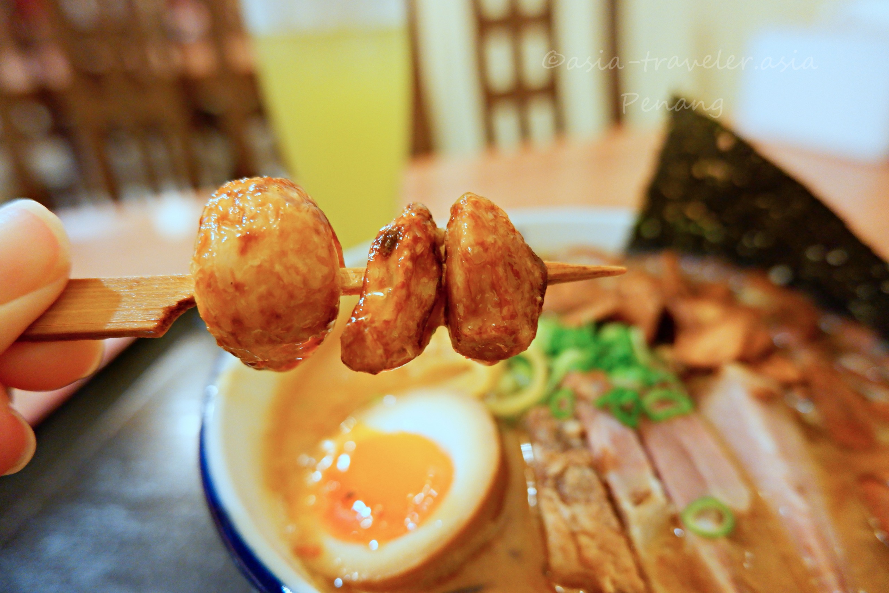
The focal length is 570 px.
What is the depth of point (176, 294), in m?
0.089
